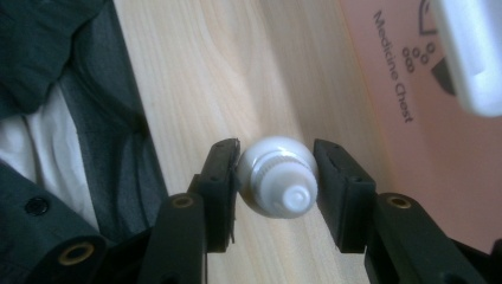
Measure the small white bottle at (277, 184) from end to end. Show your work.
Actual span ≈ 2.8 cm
Endpoints: (277, 136), (277, 217)
Span in the image = 217 − 136 = 81 px
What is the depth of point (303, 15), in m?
0.15
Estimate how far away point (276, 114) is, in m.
0.15
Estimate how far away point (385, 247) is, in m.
0.07
